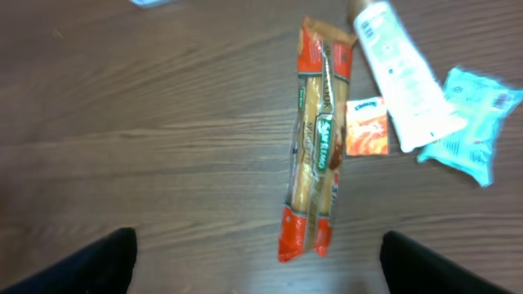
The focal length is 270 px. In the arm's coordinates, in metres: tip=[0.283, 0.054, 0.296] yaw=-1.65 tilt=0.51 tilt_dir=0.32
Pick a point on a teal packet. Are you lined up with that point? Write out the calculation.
Teal packet: at (484, 100)
Going straight down, the gripper lands at: (302, 181)
Gap right in the image ≈ 0.223 m
Gap up in the image ≈ 0.101 m
Image right, in the arm's axes = (cos(yaw), sin(yaw)) = (cos(-1.65), sin(-1.65)) = (-0.079, -0.997)
Image up, in the arm's axes = (-sin(yaw), cos(yaw)) = (0.997, -0.079)
Move = gap right × image right + gap up × image up = 0.223 × (-0.079, -0.997) + 0.101 × (0.997, -0.079) = (0.083, -0.230) m
Target = tip + move = (0.283, 0.054) + (0.083, -0.230) = (0.366, -0.176) m
Length of the move = √(0.083² + (-0.230)²) = 0.245 m
Lined up (within 0.02 m)? 0.245 ≥ 0.02, so no
